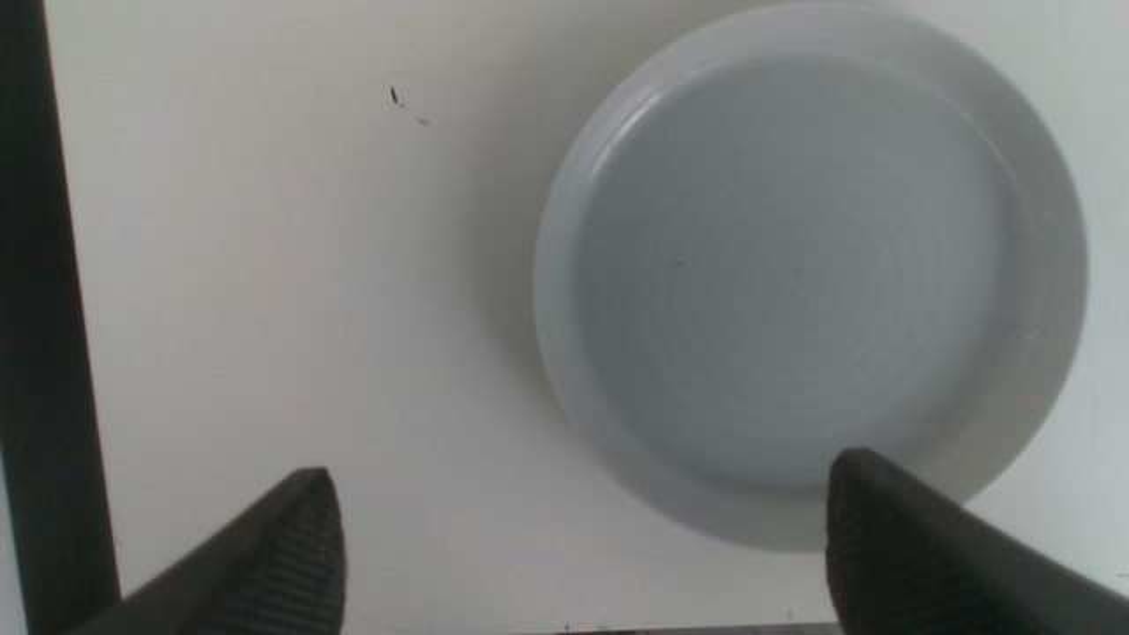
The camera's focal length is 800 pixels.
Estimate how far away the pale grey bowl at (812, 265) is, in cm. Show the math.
Real size ~ 18.3 cm
Opposite edges: (541, 357), (1070, 187)
Apparent size = sqrt((1070 - 541)**2 + (357 - 187)**2) = 556 px
Depth = focal length * real size / apparent size = 800 * 18.3 / 556 = 26.3 cm
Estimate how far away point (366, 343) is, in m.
0.28
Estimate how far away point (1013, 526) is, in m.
0.28
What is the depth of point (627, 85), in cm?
25.7
